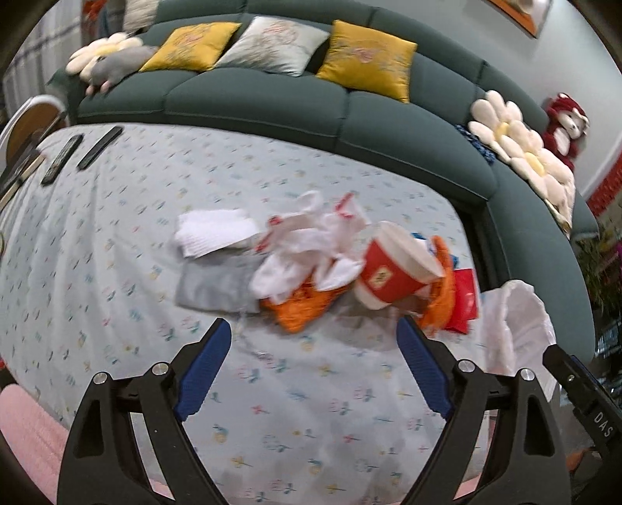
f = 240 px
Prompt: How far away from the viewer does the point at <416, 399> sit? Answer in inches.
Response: 9

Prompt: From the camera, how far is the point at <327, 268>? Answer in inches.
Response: 10

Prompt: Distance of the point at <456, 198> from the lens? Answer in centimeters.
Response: 85

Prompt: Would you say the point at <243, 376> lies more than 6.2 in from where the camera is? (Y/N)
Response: Y

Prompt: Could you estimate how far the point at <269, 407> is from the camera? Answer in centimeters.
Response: 19

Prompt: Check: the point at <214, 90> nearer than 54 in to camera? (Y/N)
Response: Y

